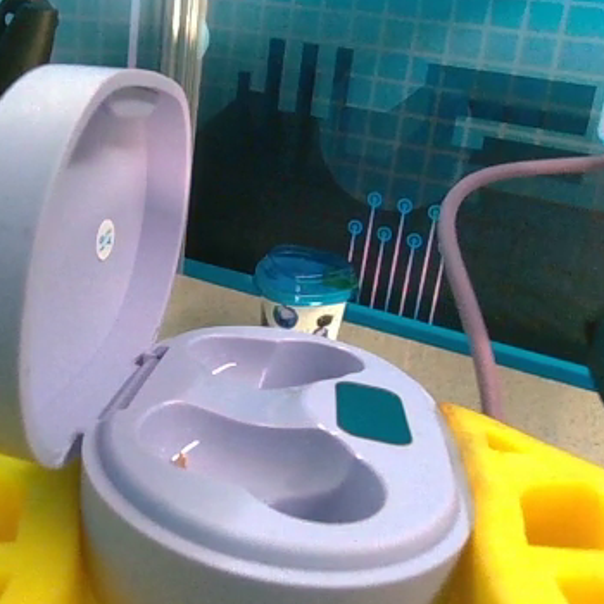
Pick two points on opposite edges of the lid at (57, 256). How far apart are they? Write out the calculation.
Physical size ≈ 3.7 cm
Opposite edges: (4, 453), (109, 67)
Apparent size = √((109 - 4)² + (453 - 67)²) = 400 px
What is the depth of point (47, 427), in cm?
6.4
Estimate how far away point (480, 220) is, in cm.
76.1
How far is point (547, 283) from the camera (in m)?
0.744
